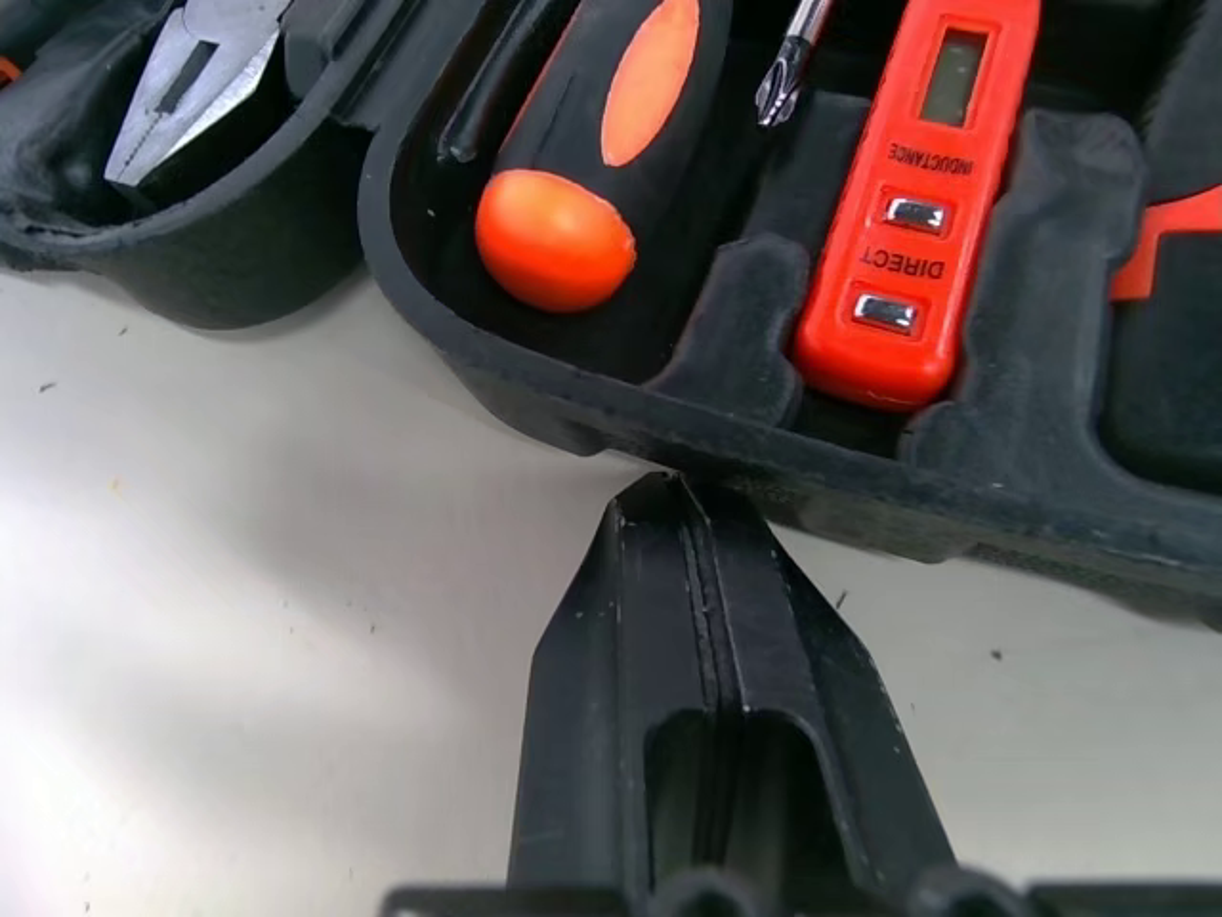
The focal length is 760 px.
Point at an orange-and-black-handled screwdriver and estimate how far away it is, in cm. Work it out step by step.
Pixel: (596, 153)
Opposite edges: (527, 101), (681, 178)
Size in the image = √((681 − 527)² + (178 − 101)²) = 172 px
Physical size ≈ 2.2 cm
Depth = focal length × physical size / size in the image = 760 × 2.2 / 172 = 9.7 cm
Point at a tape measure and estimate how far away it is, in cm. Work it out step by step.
Pixel: (881, 325)
Opposite edges: (850, 178), (987, 211)
Size in the image = √((987 − 850)² + (211 − 178)²) = 141 px
Physical size ≈ 1.6 cm
Depth = focal length × physical size / size in the image = 760 × 1.6 / 141 = 8.6 cm
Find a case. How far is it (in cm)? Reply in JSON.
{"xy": [1041, 469], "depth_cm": 7.3}
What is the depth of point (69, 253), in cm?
9.9
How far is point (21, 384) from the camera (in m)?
0.122
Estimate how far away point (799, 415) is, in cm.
8.7
